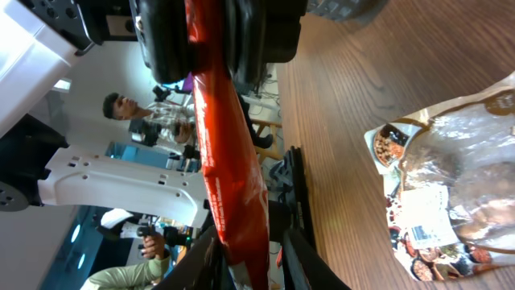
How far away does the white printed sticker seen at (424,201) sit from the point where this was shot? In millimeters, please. It's 218 millimeters away.
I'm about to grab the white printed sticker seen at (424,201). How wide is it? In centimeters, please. 3.7 centimeters
